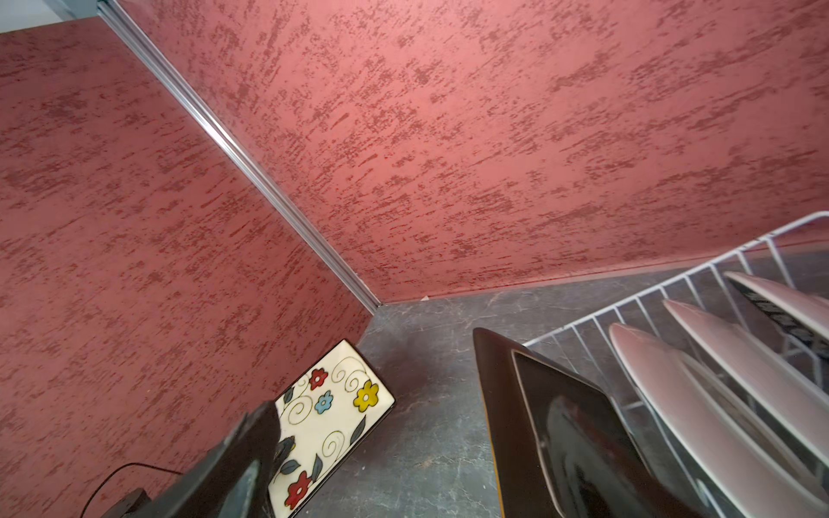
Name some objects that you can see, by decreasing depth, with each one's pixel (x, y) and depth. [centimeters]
- floral ceramic tile: [336, 403]; 49.3 cm
- white plate: [740, 454]; 18.8 cm

